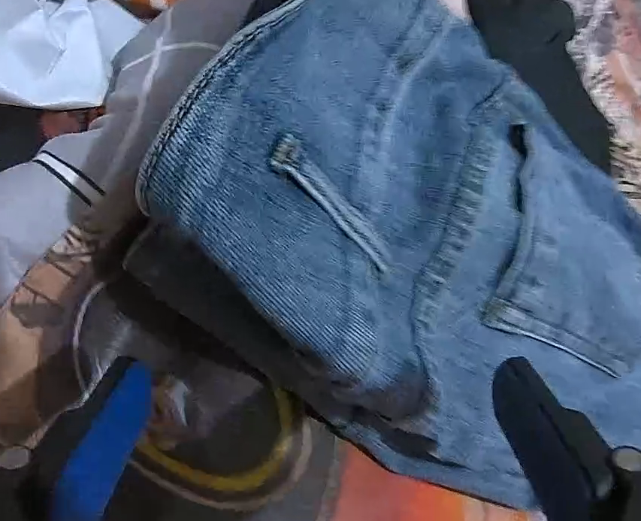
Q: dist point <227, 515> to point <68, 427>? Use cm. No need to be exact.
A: approx. 8 cm
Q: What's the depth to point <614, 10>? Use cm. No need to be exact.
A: approx. 48 cm
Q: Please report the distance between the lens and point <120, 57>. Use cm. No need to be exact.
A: approx. 19 cm
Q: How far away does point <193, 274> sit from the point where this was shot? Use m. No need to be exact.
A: approx. 0.14 m
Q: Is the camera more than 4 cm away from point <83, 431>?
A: yep
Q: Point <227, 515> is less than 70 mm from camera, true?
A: nope
